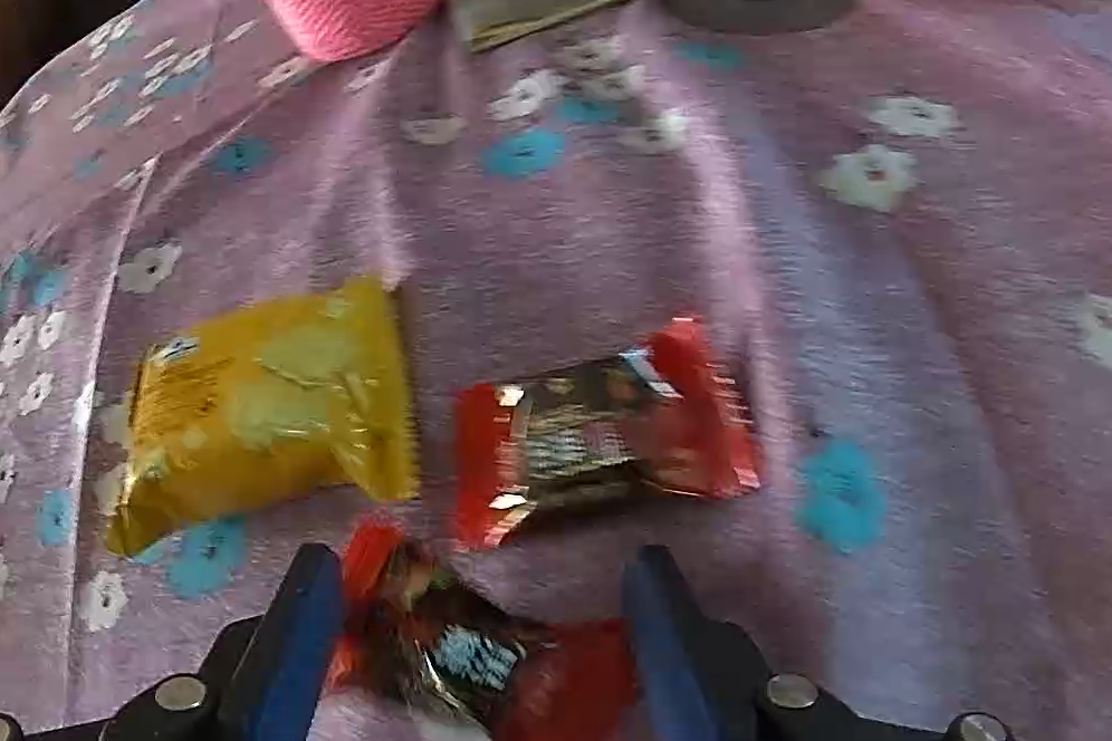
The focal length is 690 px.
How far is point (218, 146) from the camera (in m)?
0.262
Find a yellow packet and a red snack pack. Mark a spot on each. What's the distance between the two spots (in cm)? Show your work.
Yellow packet: at (280, 398), depth ≈ 14.7 cm
Red snack pack: at (646, 419), depth ≈ 12.8 cm
Difference in the image plane ≈ 7.5 cm
Depth difference = 14.7 − 12.8 = 1.9 cm
Distance = √(difference in the image plane² + depth difference²) = √(7.5² + 1.9²) = 7.7 cm
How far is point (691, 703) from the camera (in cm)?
7.8
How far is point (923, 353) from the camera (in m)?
0.124
